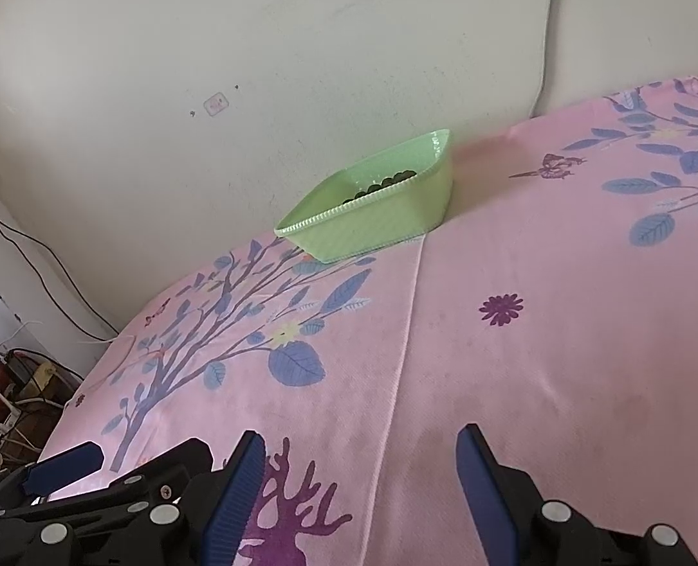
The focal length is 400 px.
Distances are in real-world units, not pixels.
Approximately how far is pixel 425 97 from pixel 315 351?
33.5 centimetres

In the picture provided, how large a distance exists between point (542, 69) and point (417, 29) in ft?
0.489

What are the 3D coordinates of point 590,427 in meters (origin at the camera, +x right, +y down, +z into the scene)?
(0.097, 0.054, 0.128)

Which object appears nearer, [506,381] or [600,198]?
[506,381]

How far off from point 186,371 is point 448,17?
47.6cm

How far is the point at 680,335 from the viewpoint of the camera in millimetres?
131

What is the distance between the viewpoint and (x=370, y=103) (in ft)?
1.475

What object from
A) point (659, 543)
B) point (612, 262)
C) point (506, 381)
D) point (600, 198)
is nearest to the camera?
point (659, 543)

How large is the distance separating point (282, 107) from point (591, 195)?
375 mm

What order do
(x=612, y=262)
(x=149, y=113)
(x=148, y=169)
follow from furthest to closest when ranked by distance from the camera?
(x=148, y=169), (x=149, y=113), (x=612, y=262)

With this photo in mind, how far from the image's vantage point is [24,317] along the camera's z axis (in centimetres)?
61.7

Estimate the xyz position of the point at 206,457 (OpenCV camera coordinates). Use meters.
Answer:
(-0.063, 0.074, 0.152)

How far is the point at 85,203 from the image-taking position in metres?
0.595

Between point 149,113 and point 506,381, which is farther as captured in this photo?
point 149,113

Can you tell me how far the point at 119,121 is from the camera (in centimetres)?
49.9

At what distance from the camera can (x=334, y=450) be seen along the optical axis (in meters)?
0.191

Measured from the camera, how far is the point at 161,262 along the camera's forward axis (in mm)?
651

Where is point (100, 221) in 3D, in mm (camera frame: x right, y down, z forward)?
(-451, -127, 614)

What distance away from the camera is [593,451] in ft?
0.393

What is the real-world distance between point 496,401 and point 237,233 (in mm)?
512

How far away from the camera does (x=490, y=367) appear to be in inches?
7.15

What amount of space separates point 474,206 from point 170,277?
0.552 metres

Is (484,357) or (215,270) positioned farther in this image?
(215,270)
